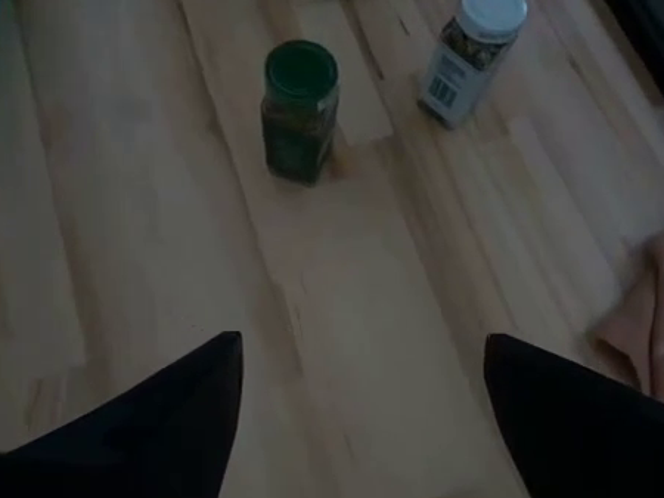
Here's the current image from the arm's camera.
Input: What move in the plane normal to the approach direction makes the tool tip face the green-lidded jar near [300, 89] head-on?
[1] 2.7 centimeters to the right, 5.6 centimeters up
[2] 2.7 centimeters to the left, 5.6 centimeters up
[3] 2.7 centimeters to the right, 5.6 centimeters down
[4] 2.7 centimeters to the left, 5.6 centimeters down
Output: [2]
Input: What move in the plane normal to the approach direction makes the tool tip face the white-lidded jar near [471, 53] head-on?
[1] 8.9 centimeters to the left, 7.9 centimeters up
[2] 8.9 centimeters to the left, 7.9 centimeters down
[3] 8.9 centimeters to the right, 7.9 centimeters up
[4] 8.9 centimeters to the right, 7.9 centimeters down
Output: [3]
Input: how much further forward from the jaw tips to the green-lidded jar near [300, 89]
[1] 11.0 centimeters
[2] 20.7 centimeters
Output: [2]
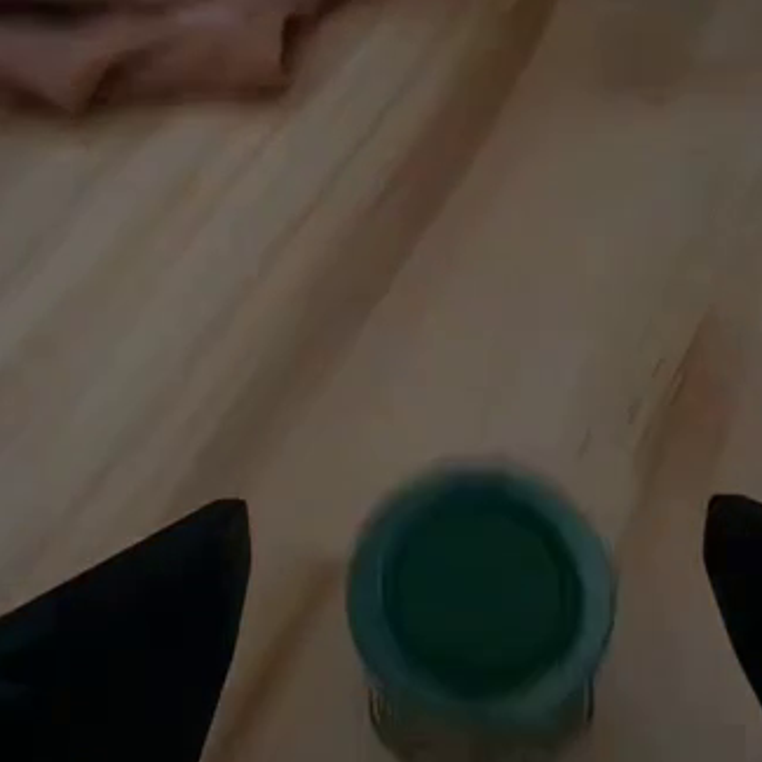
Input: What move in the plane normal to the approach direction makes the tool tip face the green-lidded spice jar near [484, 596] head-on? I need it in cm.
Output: 0.2 centimeters to the right, 1.9 centimeters down.
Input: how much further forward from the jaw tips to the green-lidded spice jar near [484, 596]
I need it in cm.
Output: 1.3 centimeters.
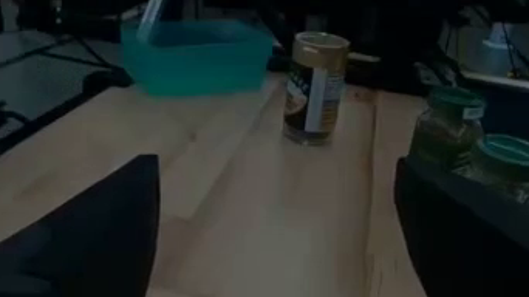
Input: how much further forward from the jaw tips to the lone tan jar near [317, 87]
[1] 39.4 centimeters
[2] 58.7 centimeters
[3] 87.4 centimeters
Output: [1]
